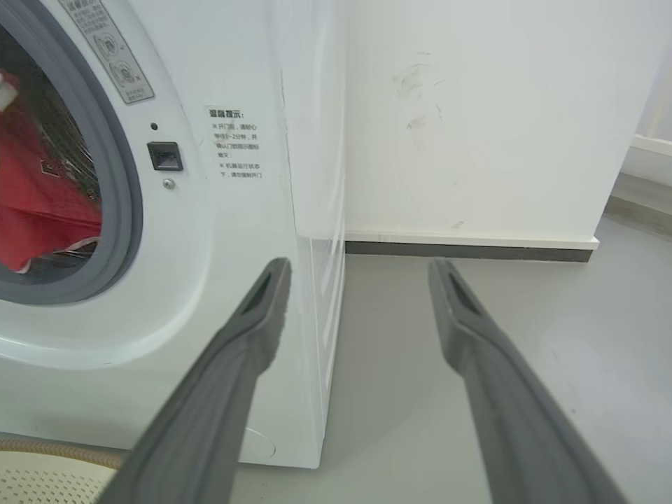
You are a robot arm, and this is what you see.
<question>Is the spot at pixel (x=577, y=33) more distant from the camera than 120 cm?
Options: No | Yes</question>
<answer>No</answer>
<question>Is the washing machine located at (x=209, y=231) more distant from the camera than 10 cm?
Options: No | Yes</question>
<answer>Yes</answer>
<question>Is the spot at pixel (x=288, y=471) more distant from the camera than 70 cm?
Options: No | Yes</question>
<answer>No</answer>
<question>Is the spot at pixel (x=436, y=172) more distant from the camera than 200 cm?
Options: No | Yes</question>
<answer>No</answer>
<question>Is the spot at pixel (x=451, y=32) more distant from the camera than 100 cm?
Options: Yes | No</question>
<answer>No</answer>
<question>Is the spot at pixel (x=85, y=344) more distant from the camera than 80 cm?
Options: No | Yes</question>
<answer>No</answer>
